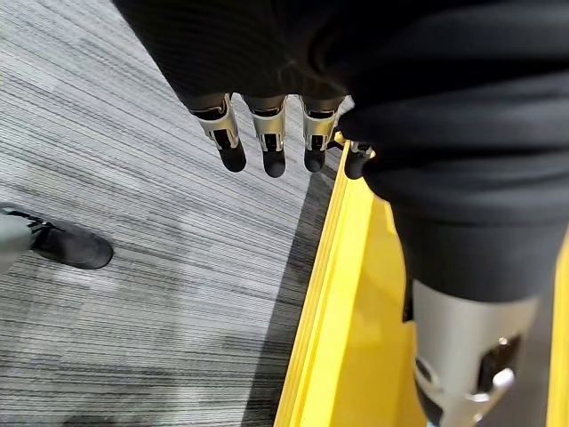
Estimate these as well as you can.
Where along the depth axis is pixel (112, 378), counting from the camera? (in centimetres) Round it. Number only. 48
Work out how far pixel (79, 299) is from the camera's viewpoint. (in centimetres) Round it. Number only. 47
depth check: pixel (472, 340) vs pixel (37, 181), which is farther pixel (37, 181)
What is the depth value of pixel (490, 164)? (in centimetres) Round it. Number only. 5
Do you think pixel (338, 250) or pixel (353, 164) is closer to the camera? pixel (353, 164)
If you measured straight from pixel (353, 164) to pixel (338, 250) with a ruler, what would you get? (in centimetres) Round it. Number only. 41
